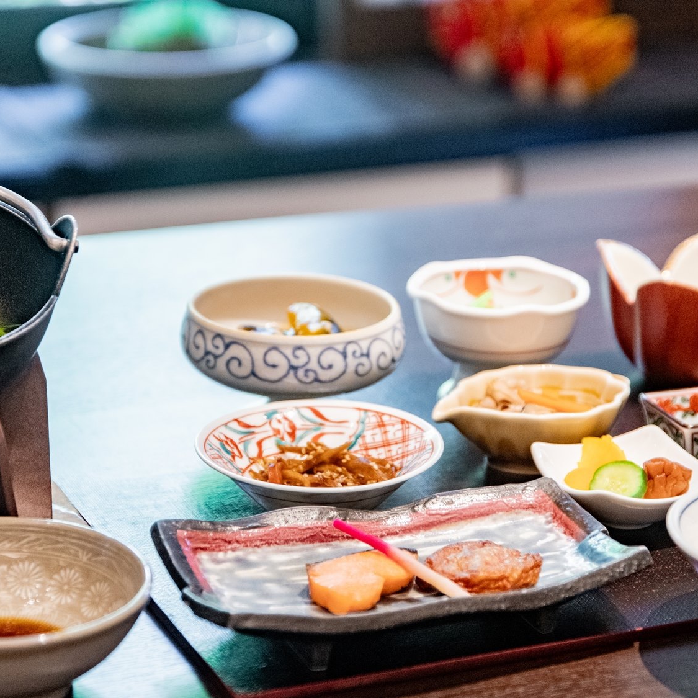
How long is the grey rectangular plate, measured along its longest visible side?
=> roughly 8.0 inches
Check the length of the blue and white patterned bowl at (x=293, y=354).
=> roughly 4.3 inches
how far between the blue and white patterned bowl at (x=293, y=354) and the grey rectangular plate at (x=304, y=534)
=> roughly 5.8 inches
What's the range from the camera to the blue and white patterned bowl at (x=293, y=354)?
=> roughly 40.4 inches
